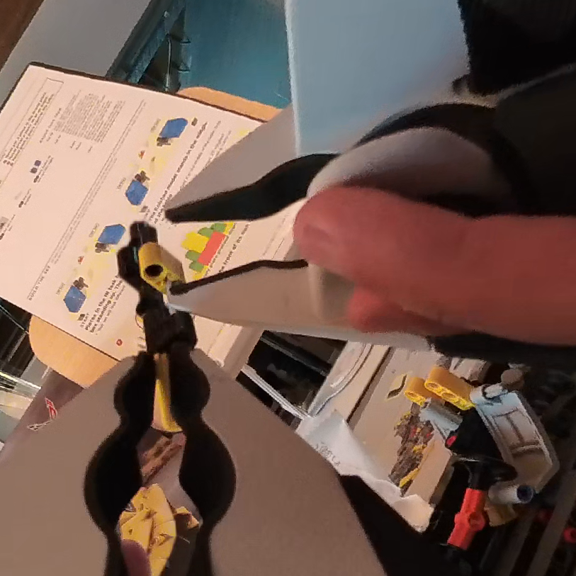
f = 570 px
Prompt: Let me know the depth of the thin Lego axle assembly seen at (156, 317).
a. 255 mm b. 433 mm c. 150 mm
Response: c

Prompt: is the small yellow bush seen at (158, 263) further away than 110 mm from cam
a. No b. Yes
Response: b

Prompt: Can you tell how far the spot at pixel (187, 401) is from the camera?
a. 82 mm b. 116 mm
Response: b

